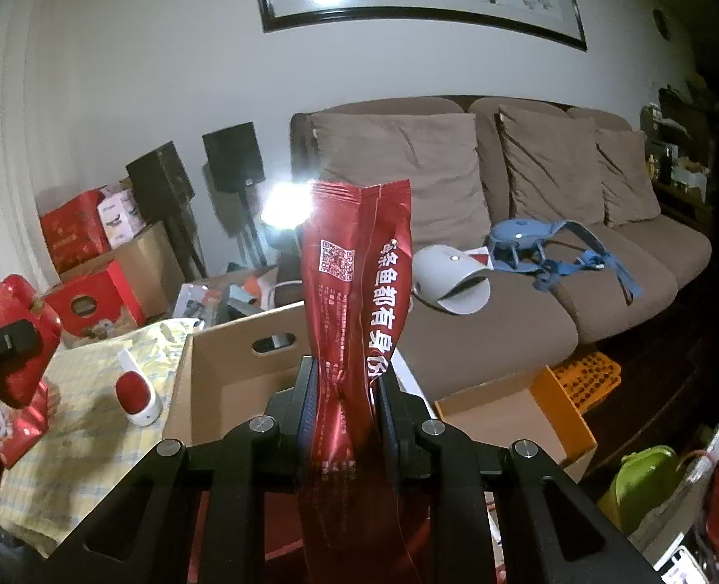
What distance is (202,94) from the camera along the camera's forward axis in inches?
34.59

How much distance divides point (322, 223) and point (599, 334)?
818mm

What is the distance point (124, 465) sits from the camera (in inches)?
9.15

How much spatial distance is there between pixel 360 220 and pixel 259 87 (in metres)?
1.11

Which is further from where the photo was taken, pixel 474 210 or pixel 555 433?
pixel 474 210

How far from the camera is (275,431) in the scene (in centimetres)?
7.7

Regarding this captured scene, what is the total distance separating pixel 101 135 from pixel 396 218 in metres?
1.40

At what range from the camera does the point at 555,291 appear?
706 mm

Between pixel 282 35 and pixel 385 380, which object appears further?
pixel 282 35

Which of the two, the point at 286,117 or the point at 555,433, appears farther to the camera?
the point at 286,117

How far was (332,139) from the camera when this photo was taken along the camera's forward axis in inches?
33.94

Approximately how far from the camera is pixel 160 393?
0.33 m

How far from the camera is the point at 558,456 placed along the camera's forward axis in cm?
50.5

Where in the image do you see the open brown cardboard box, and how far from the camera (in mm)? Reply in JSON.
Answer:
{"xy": [233, 380], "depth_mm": 446}

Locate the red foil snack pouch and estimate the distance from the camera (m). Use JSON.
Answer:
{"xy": [359, 274], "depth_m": 0.142}

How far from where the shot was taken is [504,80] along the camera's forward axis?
103.6cm

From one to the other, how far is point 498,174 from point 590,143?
1.722 ft

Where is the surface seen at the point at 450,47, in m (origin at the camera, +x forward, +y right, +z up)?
(0.944, 0.391, 1.006)

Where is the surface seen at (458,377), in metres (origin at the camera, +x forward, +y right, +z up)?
(0.574, 0.197, -0.169)
